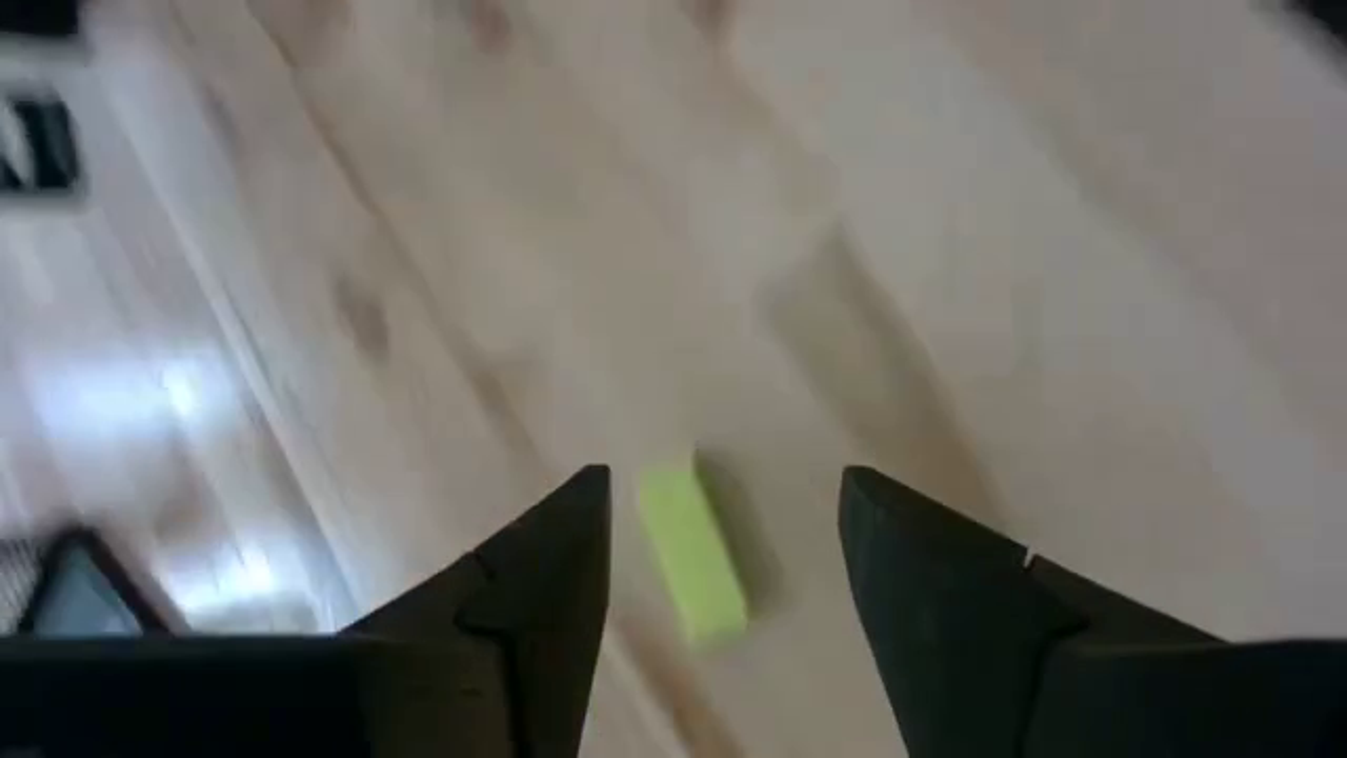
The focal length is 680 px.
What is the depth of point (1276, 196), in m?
0.151
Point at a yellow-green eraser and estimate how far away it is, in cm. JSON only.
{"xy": [680, 525], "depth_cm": 20.0}
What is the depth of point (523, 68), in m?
0.231
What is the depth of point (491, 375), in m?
0.233
